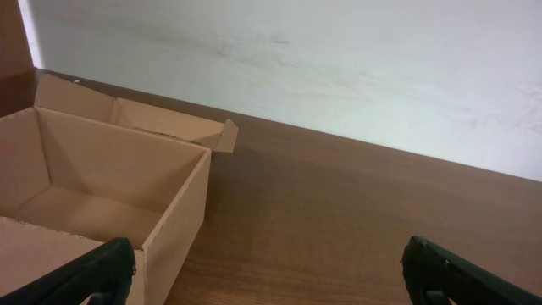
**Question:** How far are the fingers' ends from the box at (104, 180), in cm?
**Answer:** About 29.2 centimeters.

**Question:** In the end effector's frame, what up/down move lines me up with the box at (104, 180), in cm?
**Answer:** 9.5 centimeters down.

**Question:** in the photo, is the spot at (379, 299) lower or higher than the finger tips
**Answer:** Lower.

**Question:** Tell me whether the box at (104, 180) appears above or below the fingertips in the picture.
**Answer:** Above.

